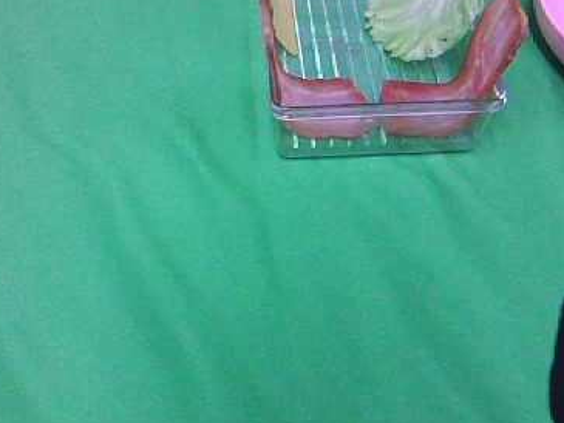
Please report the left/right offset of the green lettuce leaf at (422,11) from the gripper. Right 5 in.
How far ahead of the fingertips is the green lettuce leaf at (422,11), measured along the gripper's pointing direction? 16 in.
